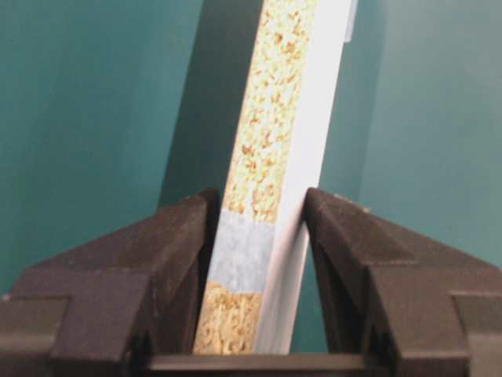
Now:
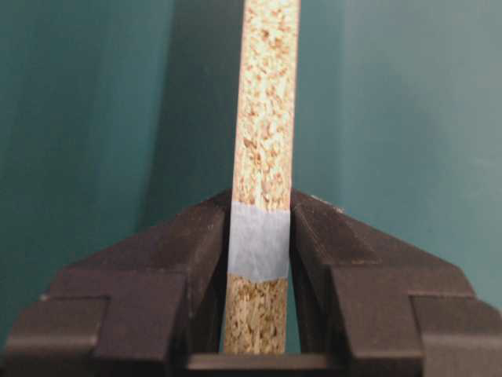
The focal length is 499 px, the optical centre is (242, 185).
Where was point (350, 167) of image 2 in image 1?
[368, 187]
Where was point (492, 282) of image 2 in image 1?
out of view
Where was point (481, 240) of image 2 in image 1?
out of view
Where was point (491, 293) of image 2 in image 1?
out of view
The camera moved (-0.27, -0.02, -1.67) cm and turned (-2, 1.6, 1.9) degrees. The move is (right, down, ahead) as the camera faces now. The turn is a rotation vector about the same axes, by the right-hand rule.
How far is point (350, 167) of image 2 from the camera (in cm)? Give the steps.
In image 1: (368, 187)
Lens distortion: small
Without the rotation = (368, 187) rotated by (2, -1.6, -1.9) degrees = (353, 166)
Disparity in x = 353 - 350 = 3 px, too small to triangulate
Depth ≈ 20.2 cm
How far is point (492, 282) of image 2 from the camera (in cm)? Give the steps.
In image 1: out of view, so can't triangulate
Depth ≈ 18.3 cm
